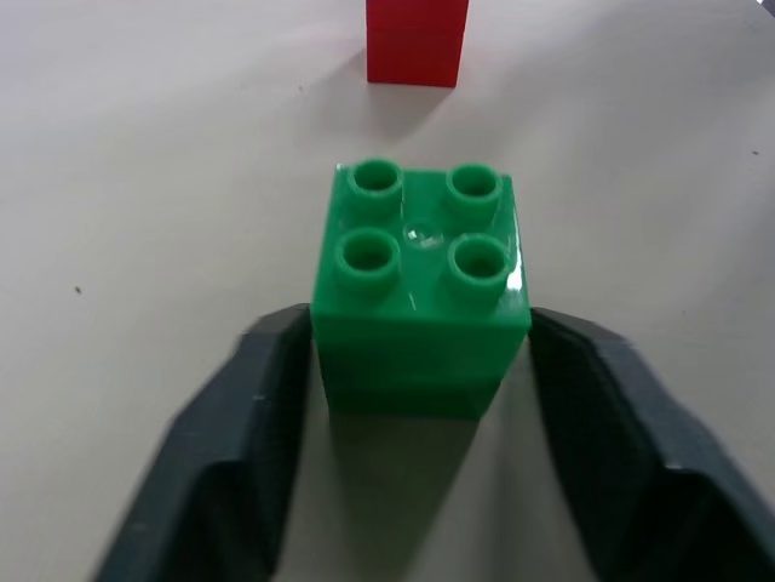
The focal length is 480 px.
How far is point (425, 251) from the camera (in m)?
0.081
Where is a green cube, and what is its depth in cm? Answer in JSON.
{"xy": [420, 309], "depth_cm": 7.4}
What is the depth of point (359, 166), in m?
0.087
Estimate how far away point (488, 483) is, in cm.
9.3
